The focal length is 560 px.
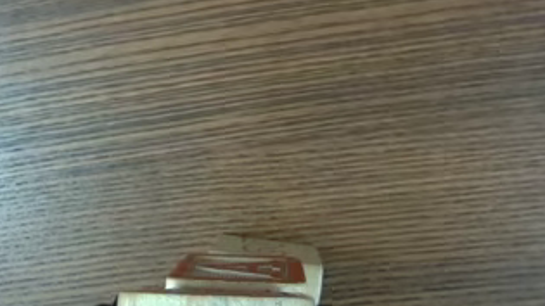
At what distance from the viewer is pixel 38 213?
0.591ft

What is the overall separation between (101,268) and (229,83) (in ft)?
0.240

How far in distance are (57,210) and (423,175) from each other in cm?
11.7

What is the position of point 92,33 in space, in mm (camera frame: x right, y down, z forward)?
(-60, -40, 180)

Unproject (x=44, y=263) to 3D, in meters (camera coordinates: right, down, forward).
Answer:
(-0.076, 0.037, 0.180)

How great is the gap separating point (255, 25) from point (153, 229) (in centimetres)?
7.4

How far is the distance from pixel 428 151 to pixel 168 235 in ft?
0.281

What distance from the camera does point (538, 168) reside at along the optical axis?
17.9 centimetres

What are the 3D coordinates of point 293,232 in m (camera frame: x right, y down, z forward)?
(0.006, 0.025, 0.180)

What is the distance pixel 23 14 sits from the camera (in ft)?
0.592

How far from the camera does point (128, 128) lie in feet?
0.591

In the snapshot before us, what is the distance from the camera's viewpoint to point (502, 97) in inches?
7.06

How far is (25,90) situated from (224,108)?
0.222 feet

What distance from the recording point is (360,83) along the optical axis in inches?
7.07

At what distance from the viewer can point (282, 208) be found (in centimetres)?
18.0

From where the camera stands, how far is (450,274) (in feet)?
0.588

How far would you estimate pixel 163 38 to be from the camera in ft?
0.591

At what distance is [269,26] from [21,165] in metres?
0.094
